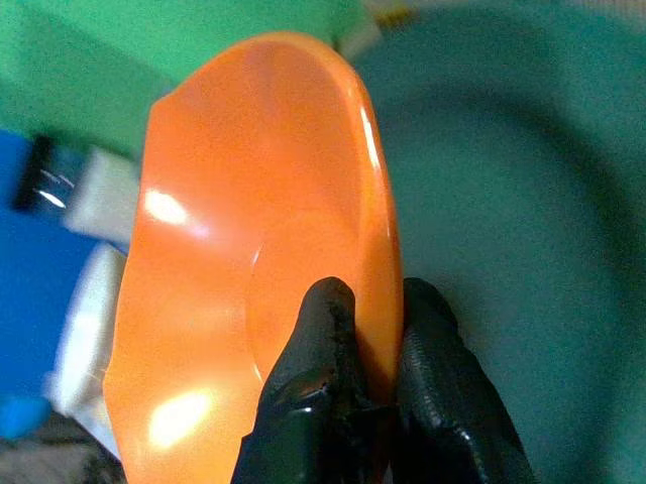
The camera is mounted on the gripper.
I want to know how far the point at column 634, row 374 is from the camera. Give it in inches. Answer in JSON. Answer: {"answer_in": 3.9}
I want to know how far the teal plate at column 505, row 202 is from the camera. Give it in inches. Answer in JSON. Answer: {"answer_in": 5.3}
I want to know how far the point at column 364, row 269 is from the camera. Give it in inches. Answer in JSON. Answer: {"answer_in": 2.9}
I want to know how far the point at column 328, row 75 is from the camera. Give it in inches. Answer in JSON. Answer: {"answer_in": 3.4}
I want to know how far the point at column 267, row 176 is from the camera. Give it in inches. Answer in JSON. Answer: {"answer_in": 6.3}
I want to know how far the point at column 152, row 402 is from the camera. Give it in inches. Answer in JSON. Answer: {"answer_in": 7.5}
